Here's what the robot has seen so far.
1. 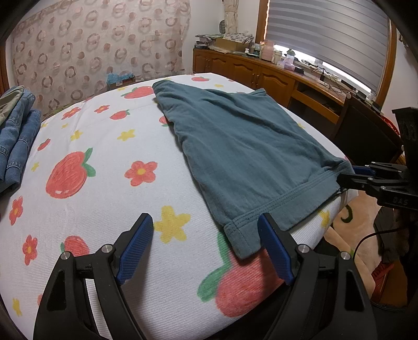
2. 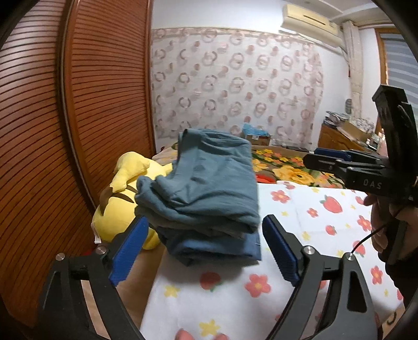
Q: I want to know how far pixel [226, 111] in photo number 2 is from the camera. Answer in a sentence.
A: Along the camera's viewing axis, pixel [226, 111] in photo number 2 is 1.899 m out.
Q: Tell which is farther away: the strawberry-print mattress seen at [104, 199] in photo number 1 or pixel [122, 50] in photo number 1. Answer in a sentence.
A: When the strawberry-print mattress seen at [104, 199] in photo number 1 and pixel [122, 50] in photo number 1 are compared by camera distance, the farther is pixel [122, 50] in photo number 1.
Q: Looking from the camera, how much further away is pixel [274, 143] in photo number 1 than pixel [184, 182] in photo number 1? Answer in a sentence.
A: The camera's distance to pixel [274, 143] in photo number 1 is greater than its distance to pixel [184, 182] in photo number 1 by 0.042 m.
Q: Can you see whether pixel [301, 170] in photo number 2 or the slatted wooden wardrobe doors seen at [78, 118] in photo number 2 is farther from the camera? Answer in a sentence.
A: Of the two, pixel [301, 170] in photo number 2 and the slatted wooden wardrobe doors seen at [78, 118] in photo number 2, the farther is pixel [301, 170] in photo number 2.
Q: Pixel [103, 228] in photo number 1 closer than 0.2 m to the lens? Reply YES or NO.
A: YES
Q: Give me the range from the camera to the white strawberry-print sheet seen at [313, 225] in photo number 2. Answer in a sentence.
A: The estimated depth of the white strawberry-print sheet seen at [313, 225] in photo number 2 from the camera is 0.304 m.
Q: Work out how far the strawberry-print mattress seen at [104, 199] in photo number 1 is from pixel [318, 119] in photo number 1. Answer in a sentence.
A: The strawberry-print mattress seen at [104, 199] in photo number 1 and pixel [318, 119] in photo number 1 are 1.488 m apart.
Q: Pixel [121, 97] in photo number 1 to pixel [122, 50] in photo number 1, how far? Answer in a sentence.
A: Going straight from pixel [121, 97] in photo number 1 to pixel [122, 50] in photo number 1 covers 1.753 m.
